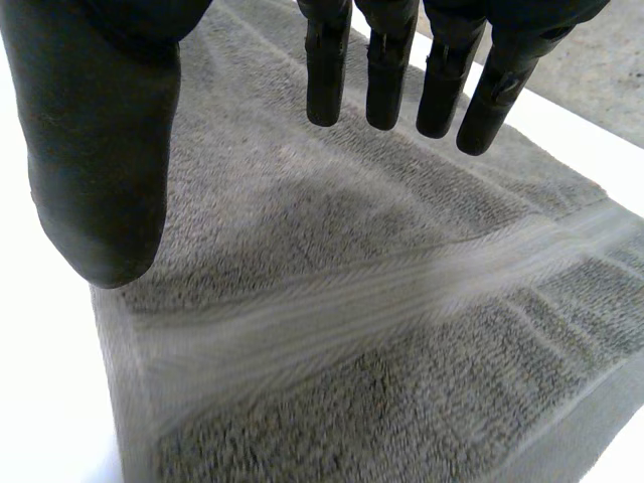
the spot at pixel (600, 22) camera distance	55 cm
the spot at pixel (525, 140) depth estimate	37 cm
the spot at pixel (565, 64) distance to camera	60 cm
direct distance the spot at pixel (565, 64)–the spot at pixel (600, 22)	6 cm
